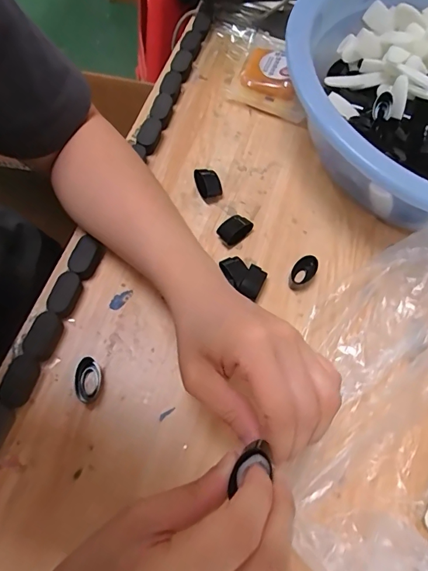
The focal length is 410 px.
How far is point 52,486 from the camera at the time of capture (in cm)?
31.0

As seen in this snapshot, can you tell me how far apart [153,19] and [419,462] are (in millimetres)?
1072

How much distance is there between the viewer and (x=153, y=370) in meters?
0.347

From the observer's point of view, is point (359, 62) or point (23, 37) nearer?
point (23, 37)

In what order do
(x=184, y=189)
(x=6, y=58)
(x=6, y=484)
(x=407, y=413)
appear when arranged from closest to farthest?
(x=6, y=58) → (x=6, y=484) → (x=407, y=413) → (x=184, y=189)

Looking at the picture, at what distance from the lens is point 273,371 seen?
21.8 cm

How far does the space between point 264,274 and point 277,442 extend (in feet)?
0.618

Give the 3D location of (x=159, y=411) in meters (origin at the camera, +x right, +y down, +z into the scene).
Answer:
(-0.043, 0.099, 0.335)

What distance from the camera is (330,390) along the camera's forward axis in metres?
0.234

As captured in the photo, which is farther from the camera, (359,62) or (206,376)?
(359,62)

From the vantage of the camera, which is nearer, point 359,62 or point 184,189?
point 184,189

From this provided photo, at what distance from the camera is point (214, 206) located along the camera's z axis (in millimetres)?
416

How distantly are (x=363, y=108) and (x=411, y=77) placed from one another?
5.7 centimetres

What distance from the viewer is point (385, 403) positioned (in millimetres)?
345

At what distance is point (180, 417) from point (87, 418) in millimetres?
71

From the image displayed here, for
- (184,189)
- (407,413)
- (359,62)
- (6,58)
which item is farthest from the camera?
(359,62)

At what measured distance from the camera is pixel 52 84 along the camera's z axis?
310 millimetres

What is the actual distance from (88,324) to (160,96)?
0.261 m

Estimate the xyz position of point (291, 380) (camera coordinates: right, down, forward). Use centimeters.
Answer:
(4.2, 5.1, 22.3)

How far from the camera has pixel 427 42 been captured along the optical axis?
44.1 cm

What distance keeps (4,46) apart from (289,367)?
276 millimetres

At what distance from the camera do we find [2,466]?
0.313m

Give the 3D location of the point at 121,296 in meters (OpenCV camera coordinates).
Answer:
(-0.081, 0.009, 0.370)
